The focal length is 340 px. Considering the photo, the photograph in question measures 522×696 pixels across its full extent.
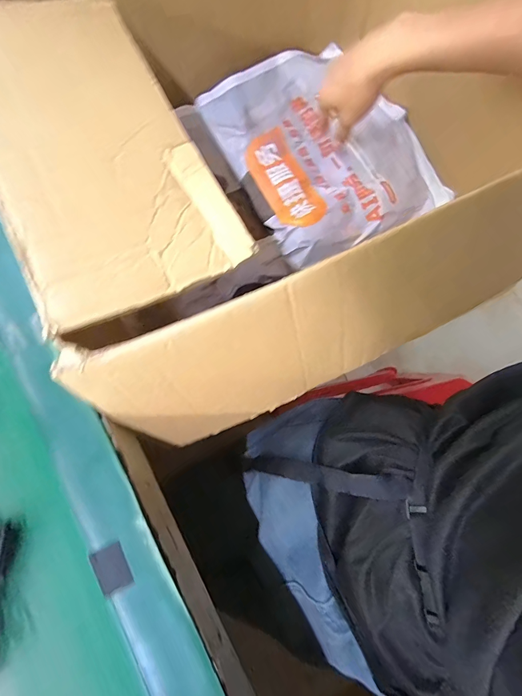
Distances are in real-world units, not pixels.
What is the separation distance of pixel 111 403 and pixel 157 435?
0.265 ft

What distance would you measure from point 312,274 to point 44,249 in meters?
0.21

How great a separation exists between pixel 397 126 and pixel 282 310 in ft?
1.32

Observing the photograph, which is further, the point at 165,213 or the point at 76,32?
the point at 76,32

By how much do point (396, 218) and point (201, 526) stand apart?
0.53 metres

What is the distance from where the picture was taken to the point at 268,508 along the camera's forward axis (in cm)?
43.6

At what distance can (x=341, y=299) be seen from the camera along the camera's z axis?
281mm

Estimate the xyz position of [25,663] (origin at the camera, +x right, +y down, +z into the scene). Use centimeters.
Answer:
(-27.4, 36.7, 39.6)

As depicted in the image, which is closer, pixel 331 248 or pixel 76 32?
pixel 76 32

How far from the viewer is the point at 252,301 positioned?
0.25m

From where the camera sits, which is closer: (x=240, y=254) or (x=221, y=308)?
(x=221, y=308)

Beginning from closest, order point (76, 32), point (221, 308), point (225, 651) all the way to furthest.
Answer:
point (221, 308) → point (225, 651) → point (76, 32)

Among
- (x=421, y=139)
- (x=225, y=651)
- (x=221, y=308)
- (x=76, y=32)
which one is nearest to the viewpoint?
(x=221, y=308)

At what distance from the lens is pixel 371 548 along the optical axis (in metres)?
0.35

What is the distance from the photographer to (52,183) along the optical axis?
284 mm

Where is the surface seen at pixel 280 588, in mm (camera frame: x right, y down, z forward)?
(25, 316, 448)

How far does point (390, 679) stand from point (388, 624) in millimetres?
78

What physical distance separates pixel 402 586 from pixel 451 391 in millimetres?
337

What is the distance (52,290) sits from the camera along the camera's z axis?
0.26m

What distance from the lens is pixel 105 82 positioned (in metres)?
0.34

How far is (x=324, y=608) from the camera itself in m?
0.39

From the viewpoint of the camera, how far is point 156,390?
0.29 m

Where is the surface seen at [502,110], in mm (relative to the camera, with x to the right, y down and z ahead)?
(252, -247, 354)
